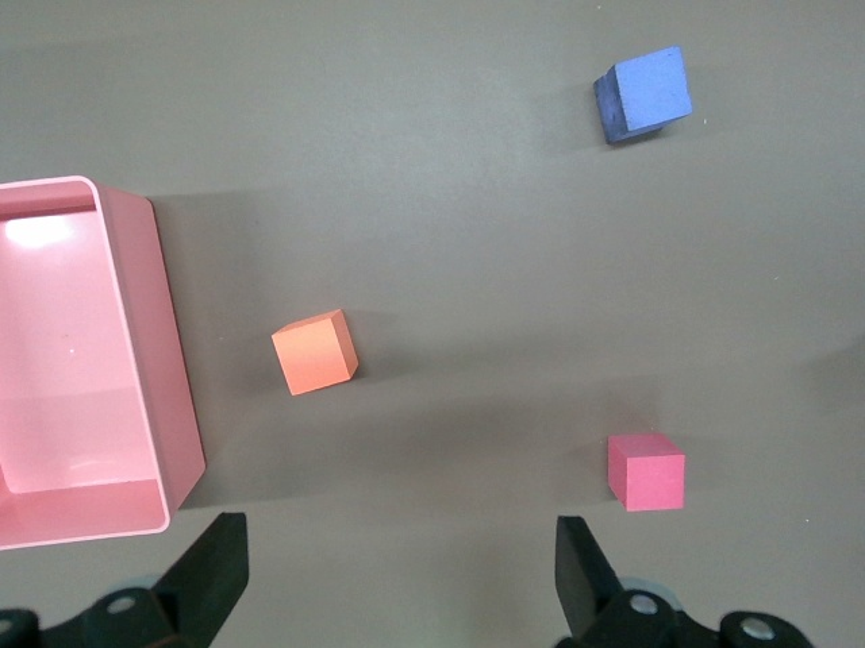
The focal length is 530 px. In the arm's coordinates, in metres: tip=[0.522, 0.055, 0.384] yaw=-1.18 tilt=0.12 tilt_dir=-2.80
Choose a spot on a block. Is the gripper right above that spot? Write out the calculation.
Block: at (641, 95)
Going straight down, the gripper lands at: (428, 312)
Gap right in the image ≈ 0.193 m
Gap up in the image ≈ 0.200 m
Image right, in the arm's axes = (cos(yaw), sin(yaw)) = (cos(-1.18), sin(-1.18)) = (0.381, -0.925)
Image up, in the arm's axes = (-sin(yaw), cos(yaw)) = (0.925, 0.381)
Move = gap right × image right + gap up × image up = 0.193 × (0.381, -0.925) + 0.200 × (0.925, 0.381) = (0.259, -0.102) m
New position = tip + move = (0.522, 0.055) + (0.259, -0.102) = (0.781, -0.047) m
Distance to move = √(0.259² + (-0.102)²) = 0.278 m
Lined up (within 0.02 m)? 0.278 ≥ 0.02, so no
